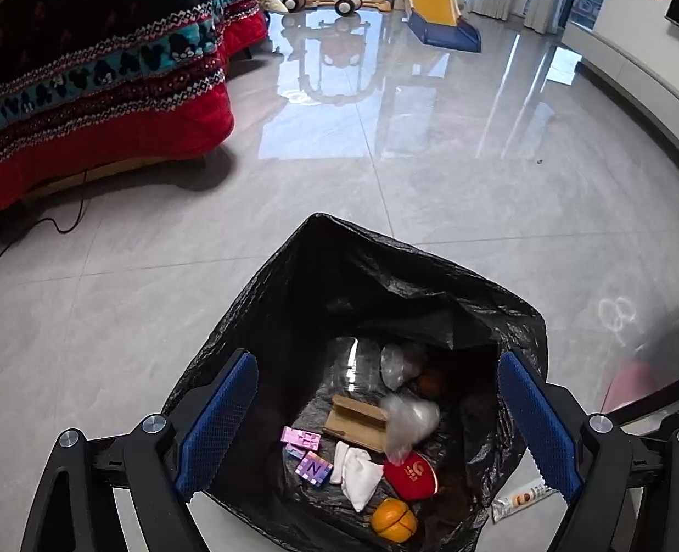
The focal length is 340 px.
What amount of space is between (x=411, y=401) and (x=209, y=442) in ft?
1.392

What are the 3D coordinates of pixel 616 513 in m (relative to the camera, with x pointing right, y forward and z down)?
(0.050, 0.036, 0.046)

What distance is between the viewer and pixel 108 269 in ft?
2.010

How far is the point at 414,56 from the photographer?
132.6 centimetres

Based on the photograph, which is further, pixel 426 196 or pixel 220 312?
pixel 426 196

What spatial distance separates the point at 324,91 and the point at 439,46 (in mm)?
941

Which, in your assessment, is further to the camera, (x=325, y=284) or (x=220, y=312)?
(x=220, y=312)

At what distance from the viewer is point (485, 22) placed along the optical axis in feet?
7.012

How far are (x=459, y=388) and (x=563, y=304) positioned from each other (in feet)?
1.165

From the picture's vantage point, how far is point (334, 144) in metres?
0.853

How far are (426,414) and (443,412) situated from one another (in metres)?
0.033

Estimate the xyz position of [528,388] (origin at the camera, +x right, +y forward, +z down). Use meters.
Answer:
(0.052, 0.080, 0.032)

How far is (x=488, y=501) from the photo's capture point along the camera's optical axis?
0.236m

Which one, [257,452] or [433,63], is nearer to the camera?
[257,452]

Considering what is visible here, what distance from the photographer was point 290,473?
40.7 cm

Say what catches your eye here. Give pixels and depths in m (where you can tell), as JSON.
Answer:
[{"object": "black trash bag", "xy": [322, 306], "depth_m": 0.466}, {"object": "white snack wrapper", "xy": [520, 497], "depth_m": 0.386}, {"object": "crumpled clear plastic bag", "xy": [410, 424]}, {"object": "red patterned blanket", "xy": [92, 69]}]

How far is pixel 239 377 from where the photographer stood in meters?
0.095

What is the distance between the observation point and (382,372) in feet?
1.538
